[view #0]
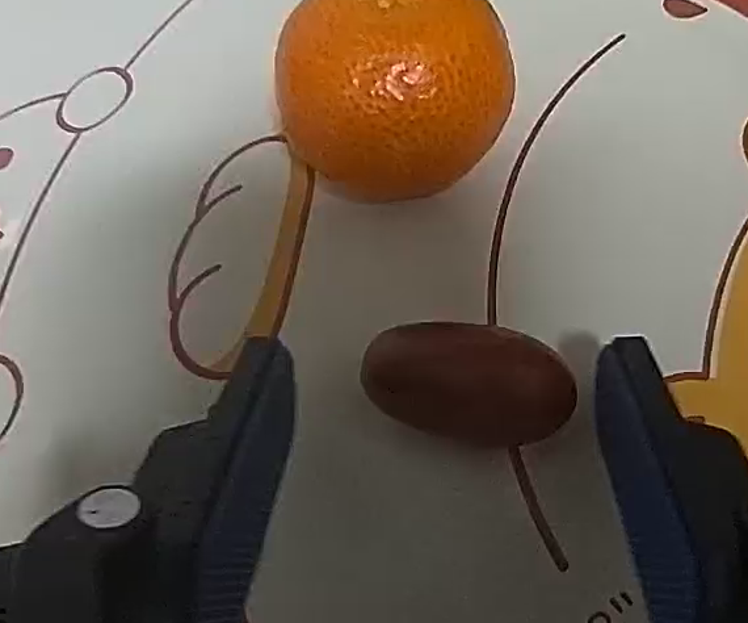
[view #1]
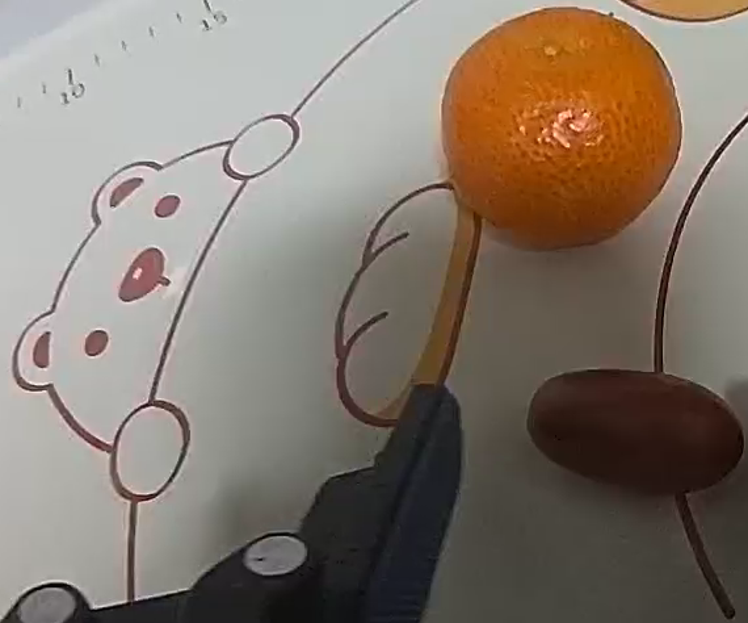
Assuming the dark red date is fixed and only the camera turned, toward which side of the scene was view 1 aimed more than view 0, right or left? Left
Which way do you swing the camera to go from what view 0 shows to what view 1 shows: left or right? Left
